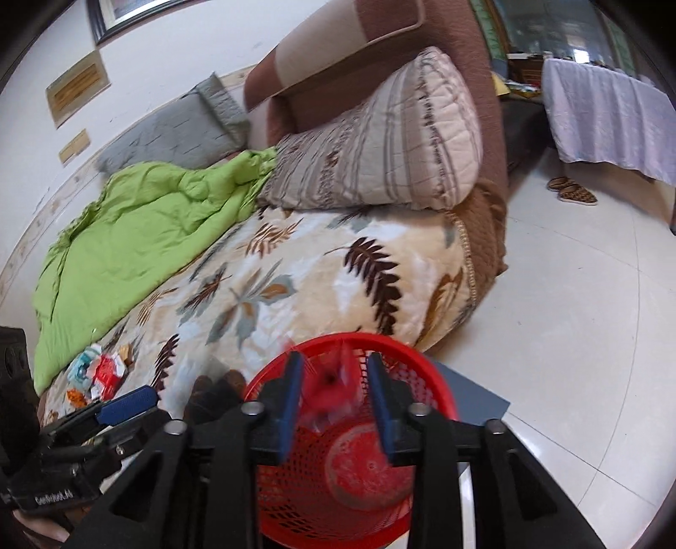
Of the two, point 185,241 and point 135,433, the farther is point 185,241.
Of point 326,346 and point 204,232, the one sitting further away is point 204,232.
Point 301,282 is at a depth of 14 inches.
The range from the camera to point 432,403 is 8 inches.
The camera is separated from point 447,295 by 15 inches.
